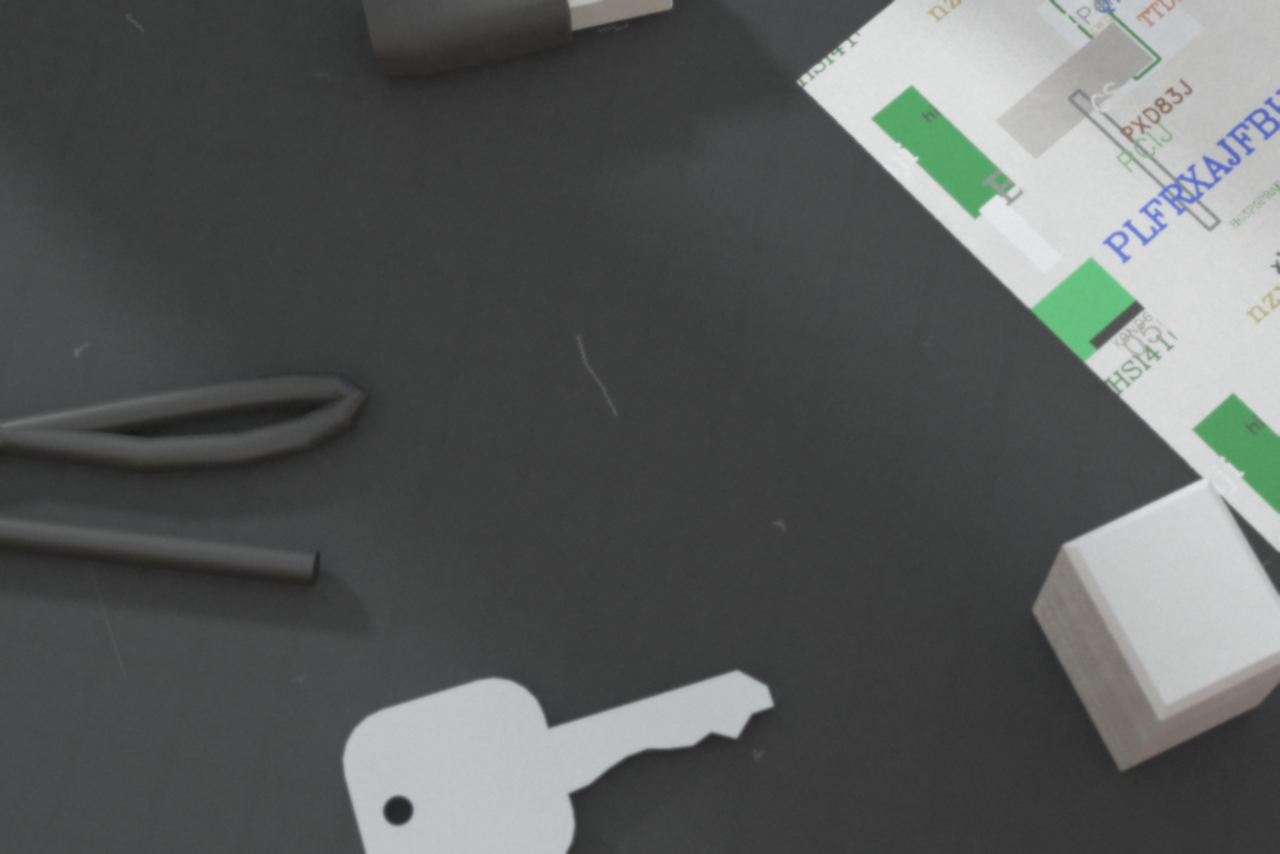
Prompt: Please report the distance between the lens and the surface at column 235, row 565.
Response: Approximately 326 mm

Prompt: Please report the distance between the lens and the surface at column 1108, row 422.
Response: Approximately 335 mm

Prompt: Please report the distance between the lens and the key near column 514, row 764.
Response: Approximately 317 mm

Prompt: Please report the distance between the lens and the block near column 1163, row 623.
Response: Approximately 293 mm

Prompt: Please report the distance between the lens and the surface at column 437, row 741.
Response: Approximately 318 mm

